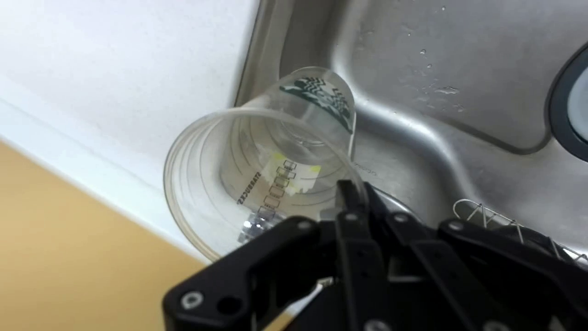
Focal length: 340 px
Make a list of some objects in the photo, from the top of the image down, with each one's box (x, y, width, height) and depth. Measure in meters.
stainless steel sink: [237, 0, 351, 253]; 0.466 m
metal wire rack: [452, 199, 136, 65]; 0.476 m

